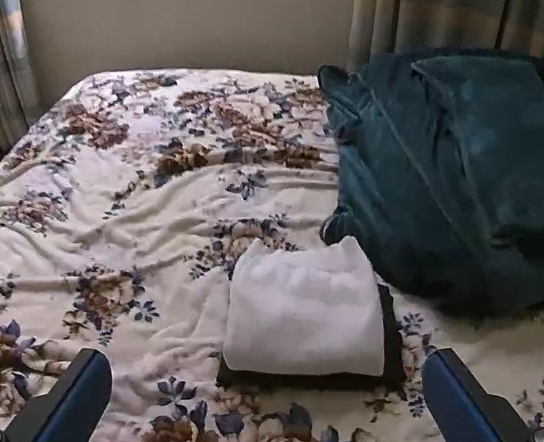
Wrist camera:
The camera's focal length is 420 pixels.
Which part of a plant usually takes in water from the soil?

A plant usually takes in water from the soil through its roots.

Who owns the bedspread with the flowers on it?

I can't tell who owns the bedspread from a photo.

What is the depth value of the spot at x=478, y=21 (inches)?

50.1 in

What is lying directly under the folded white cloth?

A folded black cloth

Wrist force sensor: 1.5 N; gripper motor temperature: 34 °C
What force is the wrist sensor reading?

The wrist force sensor reads 1.5 N.

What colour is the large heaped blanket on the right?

The heaped blanket is dark teal.

